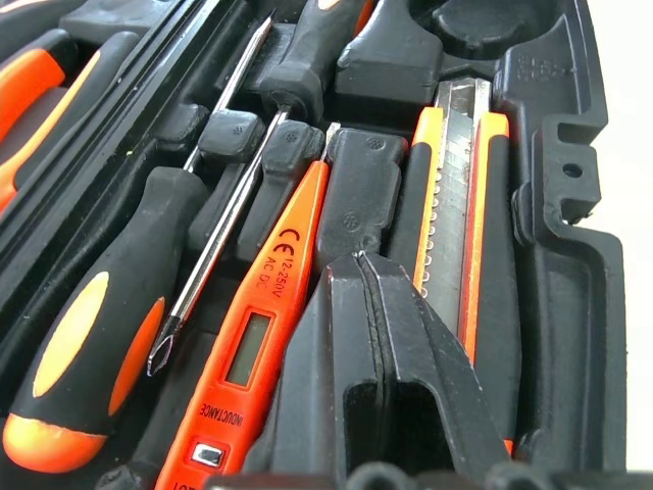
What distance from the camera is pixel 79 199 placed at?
0.374ft

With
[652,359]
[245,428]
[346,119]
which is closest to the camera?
[245,428]

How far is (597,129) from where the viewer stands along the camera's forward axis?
0.358 feet

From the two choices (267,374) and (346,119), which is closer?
(267,374)

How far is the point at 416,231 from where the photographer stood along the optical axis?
0.356ft

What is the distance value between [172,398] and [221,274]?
3.5 cm

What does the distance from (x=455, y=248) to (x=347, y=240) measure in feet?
0.095

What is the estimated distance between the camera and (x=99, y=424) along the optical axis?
0.092 metres

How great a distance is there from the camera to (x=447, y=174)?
0.119 metres

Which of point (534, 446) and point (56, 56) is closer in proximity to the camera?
point (534, 446)

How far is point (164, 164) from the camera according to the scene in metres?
0.134

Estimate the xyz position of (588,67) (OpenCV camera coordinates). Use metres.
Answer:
(0.080, -0.055, 0.121)

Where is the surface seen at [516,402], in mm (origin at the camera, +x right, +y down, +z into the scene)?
(41, 34, 86)

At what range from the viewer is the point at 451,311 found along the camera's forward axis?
0.099 m

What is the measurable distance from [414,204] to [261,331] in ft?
0.176

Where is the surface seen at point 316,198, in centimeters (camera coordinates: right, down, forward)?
(-0.3, -1.4, 11.6)

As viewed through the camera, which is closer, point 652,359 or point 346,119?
point 652,359

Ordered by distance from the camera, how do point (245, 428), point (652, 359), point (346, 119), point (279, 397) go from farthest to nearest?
1. point (346, 119)
2. point (652, 359)
3. point (245, 428)
4. point (279, 397)

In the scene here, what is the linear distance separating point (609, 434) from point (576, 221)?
2.03 inches

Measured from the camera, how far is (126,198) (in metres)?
0.122

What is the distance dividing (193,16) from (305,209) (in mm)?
103

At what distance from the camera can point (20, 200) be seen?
11.3cm

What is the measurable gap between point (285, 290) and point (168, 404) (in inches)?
1.55
